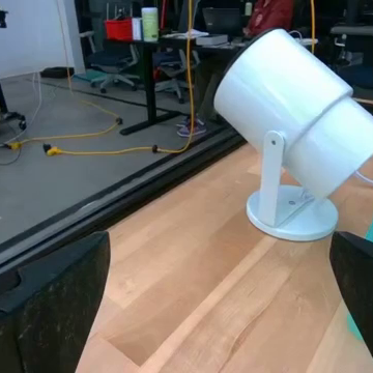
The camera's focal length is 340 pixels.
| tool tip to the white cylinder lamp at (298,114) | 22.3 cm |
